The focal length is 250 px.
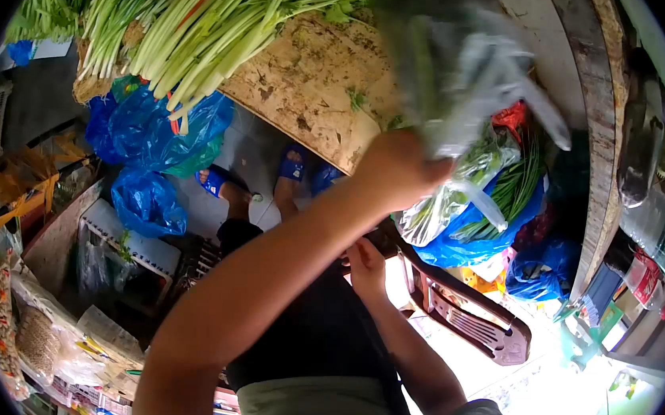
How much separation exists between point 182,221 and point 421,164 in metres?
1.006

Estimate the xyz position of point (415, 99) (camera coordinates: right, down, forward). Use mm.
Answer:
(98, -128, 259)

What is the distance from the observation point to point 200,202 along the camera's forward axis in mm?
1013

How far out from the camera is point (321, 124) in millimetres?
504

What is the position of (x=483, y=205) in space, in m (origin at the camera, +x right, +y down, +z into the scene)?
(0.304, -0.005, 0.427)

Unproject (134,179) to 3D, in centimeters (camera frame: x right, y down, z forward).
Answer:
(-72.1, -10.4, 66.8)

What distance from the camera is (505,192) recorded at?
2.014 ft

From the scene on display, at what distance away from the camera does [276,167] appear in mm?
1052

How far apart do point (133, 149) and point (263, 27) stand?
2.240 ft

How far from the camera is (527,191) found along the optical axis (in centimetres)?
59.6

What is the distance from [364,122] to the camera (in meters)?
0.523

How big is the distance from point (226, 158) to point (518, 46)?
40.72 inches

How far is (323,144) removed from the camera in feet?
1.734

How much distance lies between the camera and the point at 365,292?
43.9 centimetres

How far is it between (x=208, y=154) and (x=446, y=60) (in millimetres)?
779

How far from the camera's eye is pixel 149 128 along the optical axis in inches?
20.08

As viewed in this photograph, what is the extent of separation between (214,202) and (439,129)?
100.0cm
